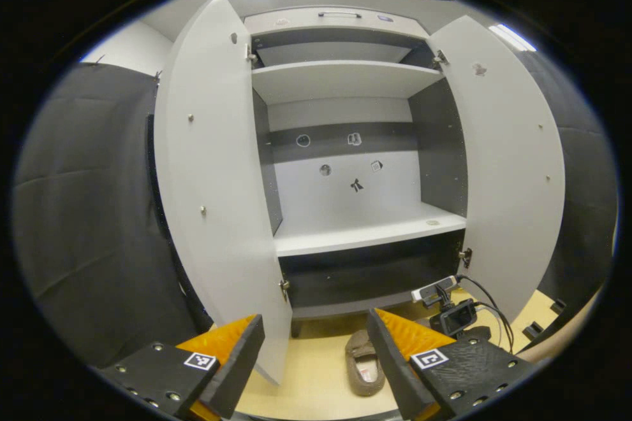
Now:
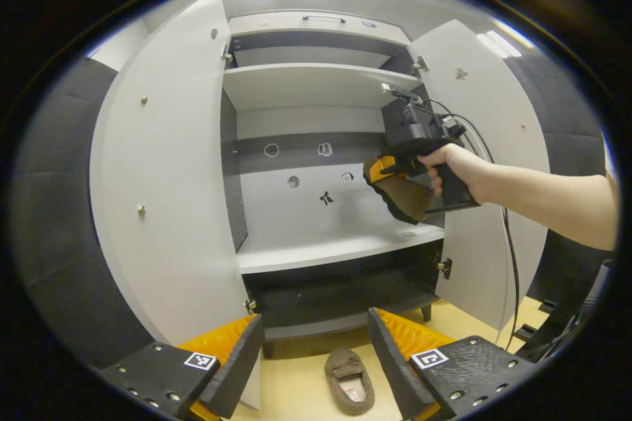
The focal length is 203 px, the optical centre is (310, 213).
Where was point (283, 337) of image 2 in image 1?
[311, 317]
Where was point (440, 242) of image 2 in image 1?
[462, 232]
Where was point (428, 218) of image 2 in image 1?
[452, 207]
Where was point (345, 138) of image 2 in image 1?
[374, 128]
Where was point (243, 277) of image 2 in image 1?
[279, 259]
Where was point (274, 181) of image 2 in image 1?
[307, 169]
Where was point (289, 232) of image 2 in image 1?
[321, 218]
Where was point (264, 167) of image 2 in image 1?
[296, 156]
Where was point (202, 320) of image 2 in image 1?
[247, 297]
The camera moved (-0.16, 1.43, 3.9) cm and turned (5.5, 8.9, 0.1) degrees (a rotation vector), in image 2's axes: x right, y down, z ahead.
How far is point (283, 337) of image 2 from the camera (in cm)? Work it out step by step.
Match in image 1: (311, 317)
Lens distortion: too large to triangulate
Depth by eye ≈ 35.3 cm
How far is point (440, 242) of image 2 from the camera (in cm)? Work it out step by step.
Match in image 1: (462, 232)
Lens distortion: too large to triangulate
Depth by eye ≈ 42.3 cm
